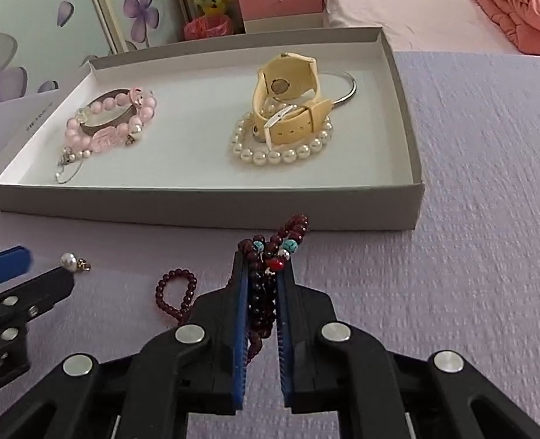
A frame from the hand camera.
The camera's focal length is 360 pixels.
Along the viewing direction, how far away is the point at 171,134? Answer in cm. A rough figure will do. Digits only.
28

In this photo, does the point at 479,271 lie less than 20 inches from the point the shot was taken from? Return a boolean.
true

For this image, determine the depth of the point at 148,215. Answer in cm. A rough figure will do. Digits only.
21

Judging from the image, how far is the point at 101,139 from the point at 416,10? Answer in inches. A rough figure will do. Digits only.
49

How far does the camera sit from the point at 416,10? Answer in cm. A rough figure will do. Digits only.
108

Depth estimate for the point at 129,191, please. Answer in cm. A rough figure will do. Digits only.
19

